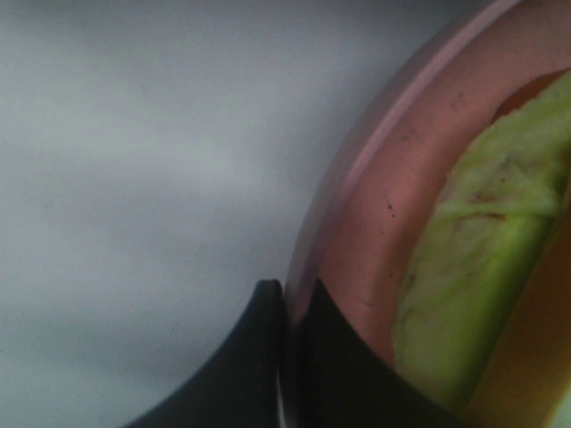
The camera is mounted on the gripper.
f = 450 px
(1) Tell me: the spot at <169, 200> or the spot at <339, 333>, which is nearer the camera?
(A) the spot at <339, 333> (B) the spot at <169, 200>
Solution: A
(2) Tell me the distance between the camera and the spot at <466, 300>.
(A) 113 mm (B) 481 mm (C) 233 mm (D) 994 mm
Solution: A
(3) The spot at <235, 34> or the spot at <457, 395>, which one's closer?
(A) the spot at <457, 395> (B) the spot at <235, 34>
Solution: A
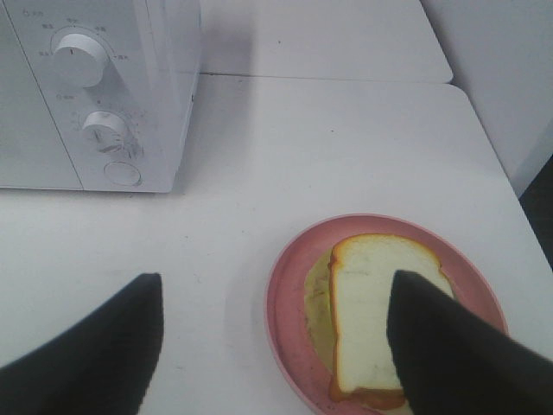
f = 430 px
(4) Tell me: the spot at <314, 208> or the spot at <440, 58>, which is nearer the camera?
(A) the spot at <314, 208> (B) the spot at <440, 58>
Solution: A
(5) Tell me the distance between the camera and the spot at <269, 141>.
(A) 296 mm (B) 564 mm
Solution: B
(6) The spot at <475, 259> or the spot at <362, 298>, which one's closer?
(A) the spot at <362, 298> (B) the spot at <475, 259>
Solution: A
